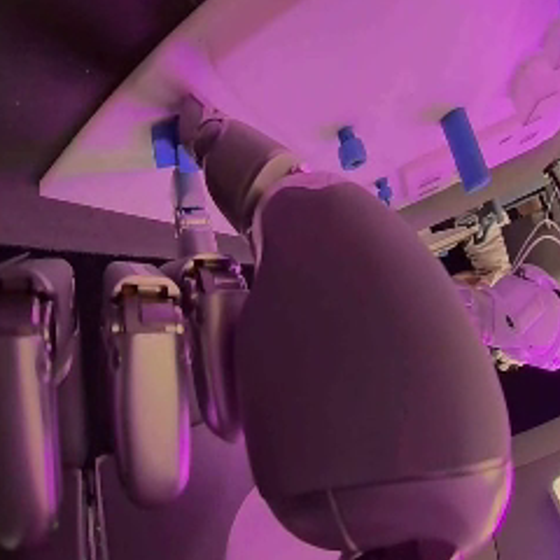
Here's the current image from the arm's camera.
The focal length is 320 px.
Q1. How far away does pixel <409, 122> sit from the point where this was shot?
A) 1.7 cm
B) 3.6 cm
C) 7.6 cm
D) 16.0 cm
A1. D)

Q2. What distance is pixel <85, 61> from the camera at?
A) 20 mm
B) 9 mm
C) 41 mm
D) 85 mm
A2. D)

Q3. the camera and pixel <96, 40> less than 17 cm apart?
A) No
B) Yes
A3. B)

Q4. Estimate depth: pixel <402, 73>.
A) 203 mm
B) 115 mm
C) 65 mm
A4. B)

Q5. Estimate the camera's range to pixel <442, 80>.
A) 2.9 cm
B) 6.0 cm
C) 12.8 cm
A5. C)

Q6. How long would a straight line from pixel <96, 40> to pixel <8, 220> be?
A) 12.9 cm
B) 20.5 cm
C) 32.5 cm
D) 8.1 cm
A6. A)

